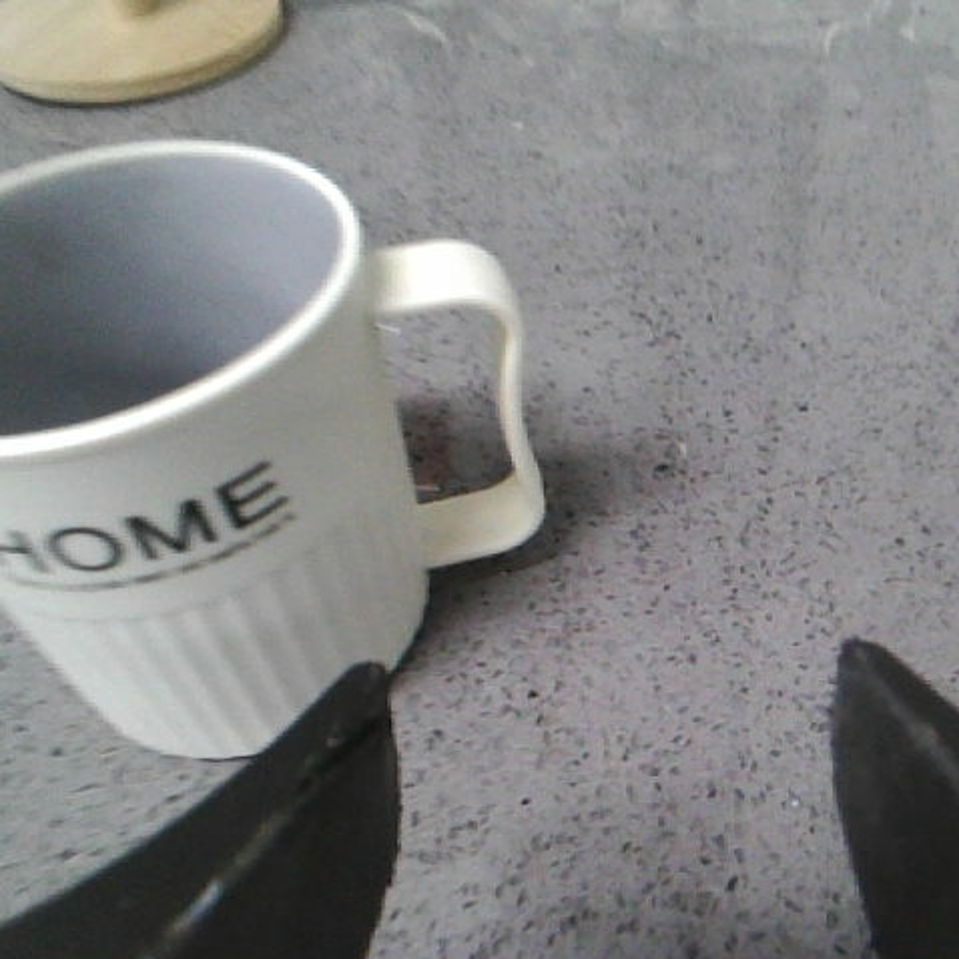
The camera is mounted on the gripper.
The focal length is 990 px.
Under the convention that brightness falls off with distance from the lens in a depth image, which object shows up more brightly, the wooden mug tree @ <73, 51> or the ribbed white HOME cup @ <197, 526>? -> The ribbed white HOME cup.
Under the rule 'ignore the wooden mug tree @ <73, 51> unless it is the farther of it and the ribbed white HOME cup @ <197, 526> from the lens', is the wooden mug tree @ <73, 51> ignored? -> No.
